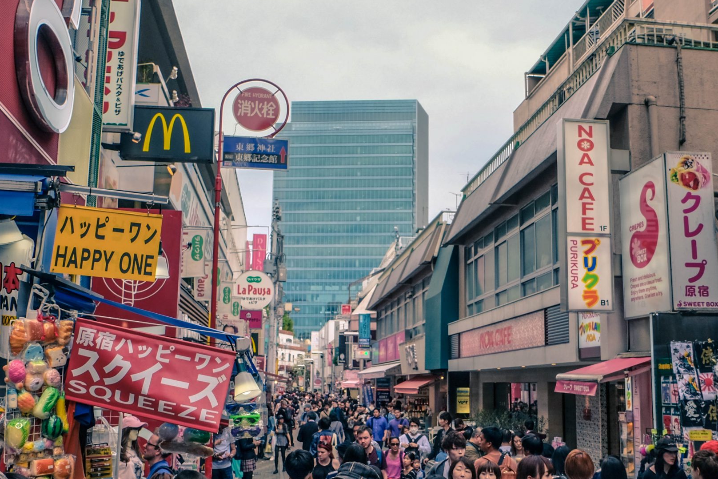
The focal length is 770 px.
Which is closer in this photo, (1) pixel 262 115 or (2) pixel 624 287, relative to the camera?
(2) pixel 624 287

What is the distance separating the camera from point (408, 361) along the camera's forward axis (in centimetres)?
3371

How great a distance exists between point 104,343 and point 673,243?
9.10 metres

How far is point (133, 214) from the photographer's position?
754 centimetres

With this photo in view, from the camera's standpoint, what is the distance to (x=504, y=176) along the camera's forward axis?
20472mm

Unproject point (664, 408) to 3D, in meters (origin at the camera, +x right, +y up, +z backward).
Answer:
(4.50, -2.50, -11.06)

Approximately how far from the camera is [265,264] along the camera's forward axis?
43.8 m

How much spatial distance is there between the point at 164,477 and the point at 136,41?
9354mm

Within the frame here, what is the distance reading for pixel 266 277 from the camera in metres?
25.0

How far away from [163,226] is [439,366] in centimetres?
1934

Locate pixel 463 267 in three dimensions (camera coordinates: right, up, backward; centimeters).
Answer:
(366, -98, -2674)

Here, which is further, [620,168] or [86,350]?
[620,168]

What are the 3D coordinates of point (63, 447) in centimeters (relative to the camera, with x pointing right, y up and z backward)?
(-231, -163, -613)

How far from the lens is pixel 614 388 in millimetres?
16920

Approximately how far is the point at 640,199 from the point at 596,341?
3369 mm

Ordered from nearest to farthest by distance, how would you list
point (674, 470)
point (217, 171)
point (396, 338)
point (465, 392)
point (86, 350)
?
1. point (86, 350)
2. point (674, 470)
3. point (217, 171)
4. point (465, 392)
5. point (396, 338)

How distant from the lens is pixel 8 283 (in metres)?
5.95

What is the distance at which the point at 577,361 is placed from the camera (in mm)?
15904

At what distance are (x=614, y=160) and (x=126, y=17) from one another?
9.22m

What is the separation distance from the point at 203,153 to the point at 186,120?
2.44 ft

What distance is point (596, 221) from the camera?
14.0 meters

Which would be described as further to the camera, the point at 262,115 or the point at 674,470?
the point at 262,115

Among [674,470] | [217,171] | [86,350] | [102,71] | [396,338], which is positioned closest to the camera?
[86,350]
